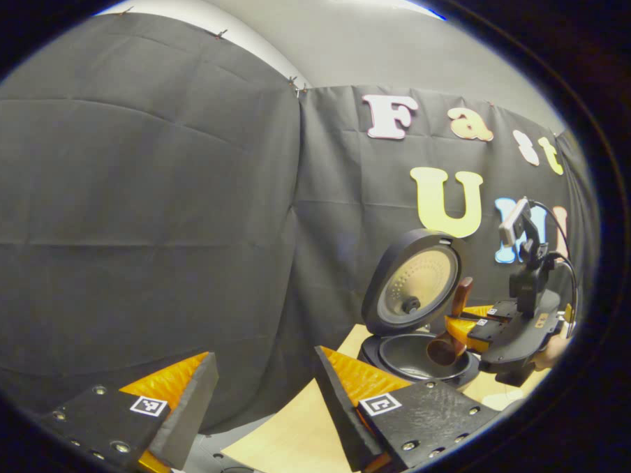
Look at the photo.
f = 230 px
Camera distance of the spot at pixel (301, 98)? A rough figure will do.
117 centimeters.
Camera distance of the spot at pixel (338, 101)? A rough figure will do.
109 centimeters.
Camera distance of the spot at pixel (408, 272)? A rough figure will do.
43 centimeters.
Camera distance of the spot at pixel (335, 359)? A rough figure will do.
13 centimeters.
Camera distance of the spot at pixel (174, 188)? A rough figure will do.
51 centimeters.
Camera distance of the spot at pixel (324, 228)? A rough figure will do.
102 centimeters.
